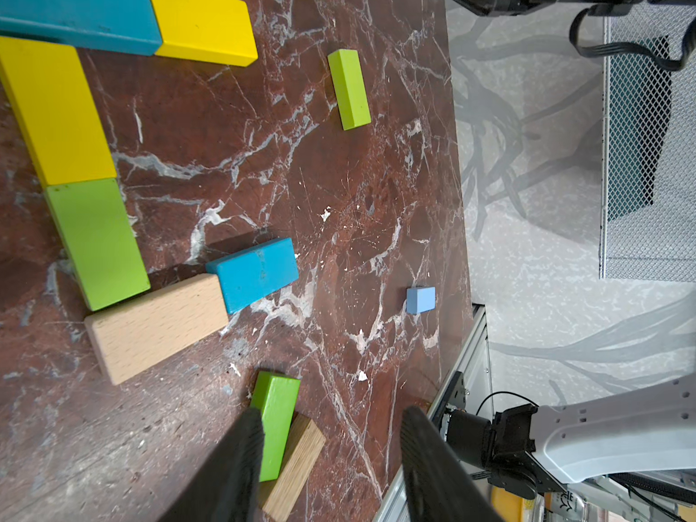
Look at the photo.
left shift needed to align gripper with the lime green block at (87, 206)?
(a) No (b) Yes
(b) Yes

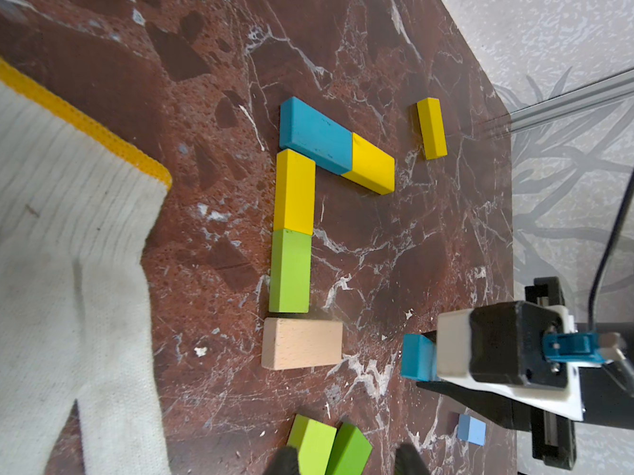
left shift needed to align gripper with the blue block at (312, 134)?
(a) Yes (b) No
(a) Yes

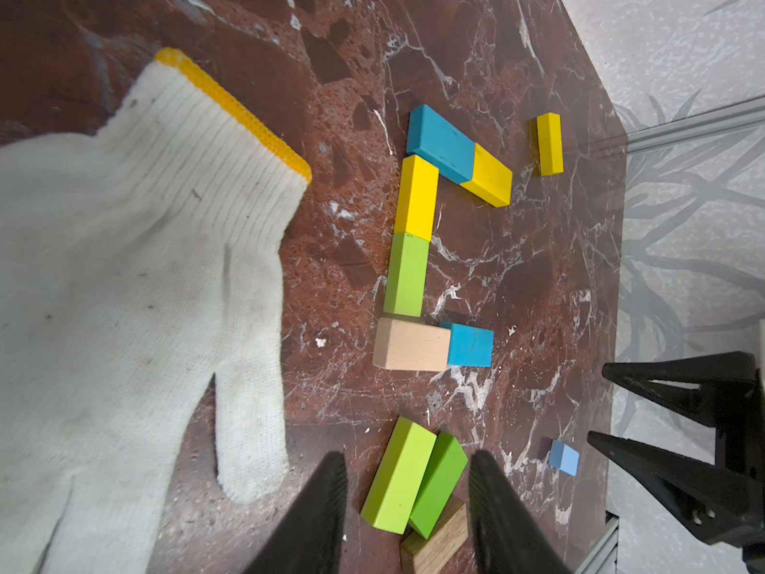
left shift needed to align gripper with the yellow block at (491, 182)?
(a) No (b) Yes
(a) No

